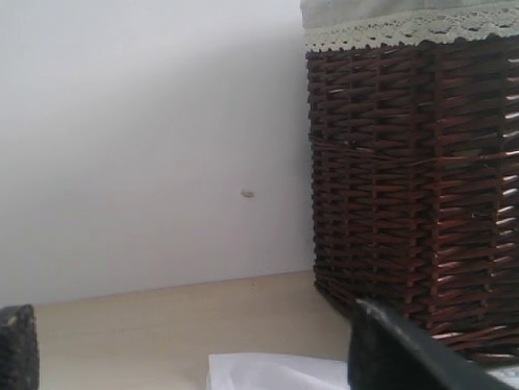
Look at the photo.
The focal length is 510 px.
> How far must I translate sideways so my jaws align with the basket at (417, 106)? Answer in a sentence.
It's 7.4 inches to the right.
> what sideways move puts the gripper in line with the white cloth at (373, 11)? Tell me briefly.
Looks like 6.3 inches to the right.
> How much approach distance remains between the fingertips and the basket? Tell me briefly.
13.0 inches.
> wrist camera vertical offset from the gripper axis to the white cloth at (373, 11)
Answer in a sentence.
That's 2.7 inches up, gripper frame.
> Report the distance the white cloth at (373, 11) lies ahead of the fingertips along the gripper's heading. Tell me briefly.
About 14.8 inches along the axis.
